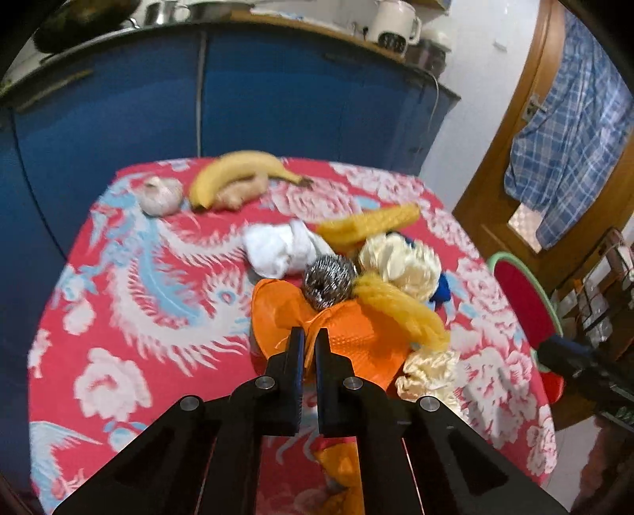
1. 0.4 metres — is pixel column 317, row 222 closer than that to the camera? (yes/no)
yes
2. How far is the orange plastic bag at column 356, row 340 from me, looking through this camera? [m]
0.133 metres
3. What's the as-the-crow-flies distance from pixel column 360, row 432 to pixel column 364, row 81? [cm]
79.1 centimetres
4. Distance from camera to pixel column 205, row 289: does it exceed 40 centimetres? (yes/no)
no
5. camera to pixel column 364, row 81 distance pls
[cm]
54.7 centimetres
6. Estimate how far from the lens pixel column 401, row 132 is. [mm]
861 millimetres
